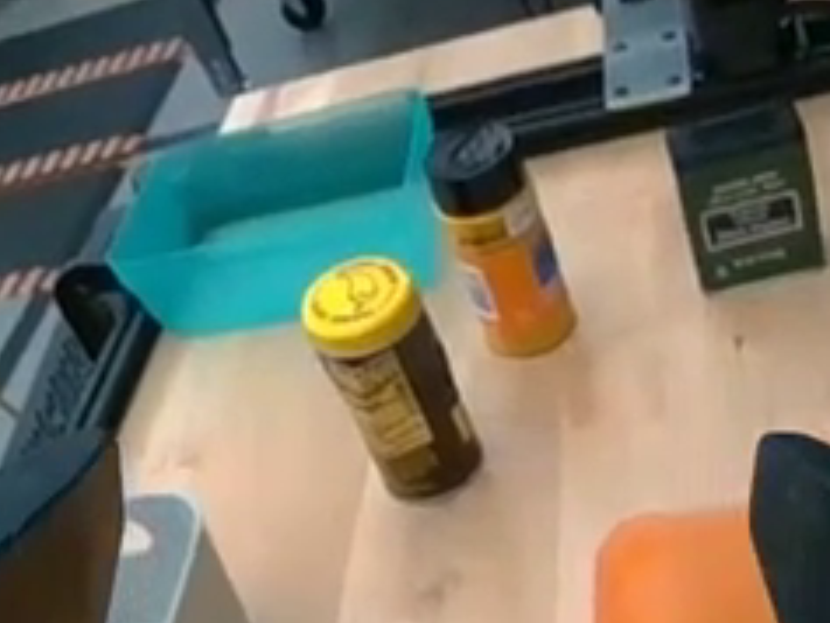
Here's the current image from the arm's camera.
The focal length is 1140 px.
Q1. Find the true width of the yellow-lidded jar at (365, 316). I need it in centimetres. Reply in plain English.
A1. Approximately 4.6 centimeters.

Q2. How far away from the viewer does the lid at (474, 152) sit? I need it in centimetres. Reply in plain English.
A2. About 51.5 centimeters from the camera.

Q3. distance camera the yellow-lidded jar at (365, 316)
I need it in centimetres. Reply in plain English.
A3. Its depth is about 45.9 centimeters.

